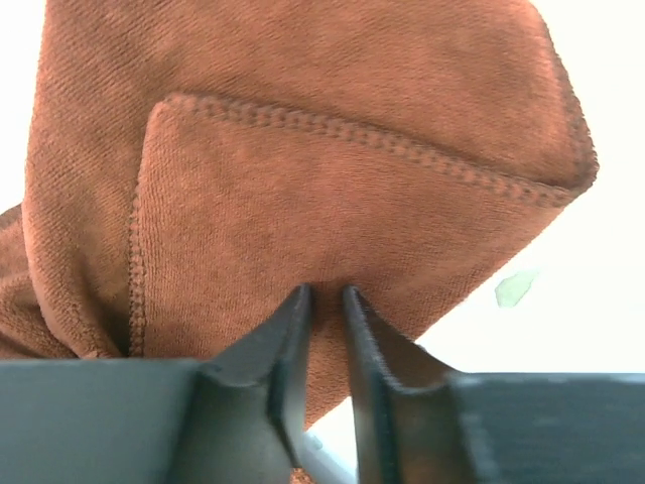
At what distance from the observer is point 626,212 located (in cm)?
12.6

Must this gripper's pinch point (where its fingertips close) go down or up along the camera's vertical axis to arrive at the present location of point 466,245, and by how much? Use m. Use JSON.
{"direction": "up", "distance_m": 0.019}

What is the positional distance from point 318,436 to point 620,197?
152 mm

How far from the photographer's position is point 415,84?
0.384 ft

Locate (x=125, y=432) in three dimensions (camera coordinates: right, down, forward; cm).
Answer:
(-1.6, 1.5, 3.1)

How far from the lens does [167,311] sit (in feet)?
0.50

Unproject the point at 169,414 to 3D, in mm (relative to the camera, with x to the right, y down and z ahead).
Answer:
(-16, 16, 38)

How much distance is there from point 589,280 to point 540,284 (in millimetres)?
16

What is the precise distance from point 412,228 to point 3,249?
16.1 cm

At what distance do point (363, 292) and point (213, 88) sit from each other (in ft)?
0.27

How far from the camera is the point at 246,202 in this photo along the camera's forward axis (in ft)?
0.44

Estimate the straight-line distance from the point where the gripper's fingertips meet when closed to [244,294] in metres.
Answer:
0.03

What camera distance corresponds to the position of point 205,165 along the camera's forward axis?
0.427 feet

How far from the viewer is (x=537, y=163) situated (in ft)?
0.39

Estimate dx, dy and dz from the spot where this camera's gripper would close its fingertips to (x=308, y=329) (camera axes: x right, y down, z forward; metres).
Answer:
(-0.006, 0.010, -0.012)

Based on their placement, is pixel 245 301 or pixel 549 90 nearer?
pixel 549 90

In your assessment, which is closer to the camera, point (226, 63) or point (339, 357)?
point (226, 63)

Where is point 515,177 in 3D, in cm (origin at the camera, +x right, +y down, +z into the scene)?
(5.6, -2.1, 12.0)

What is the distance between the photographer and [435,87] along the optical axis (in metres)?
0.12

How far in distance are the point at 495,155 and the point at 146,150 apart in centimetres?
11.1

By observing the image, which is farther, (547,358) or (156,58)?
(547,358)

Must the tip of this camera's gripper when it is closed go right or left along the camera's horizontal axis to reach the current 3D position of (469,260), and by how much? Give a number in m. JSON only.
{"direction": "right", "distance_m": 0.047}

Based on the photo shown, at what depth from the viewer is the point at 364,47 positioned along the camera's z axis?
0.12m

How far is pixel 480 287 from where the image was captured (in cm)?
14.3
